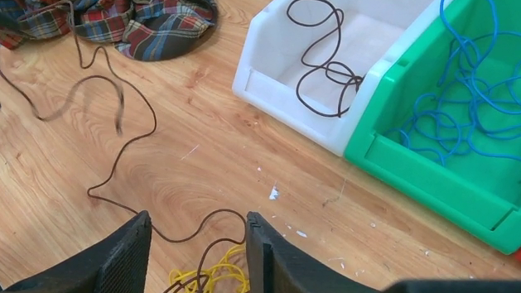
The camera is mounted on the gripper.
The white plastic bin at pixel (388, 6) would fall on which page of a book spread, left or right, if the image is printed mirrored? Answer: Left.
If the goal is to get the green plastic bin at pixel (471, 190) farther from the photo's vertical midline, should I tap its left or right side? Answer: Left.
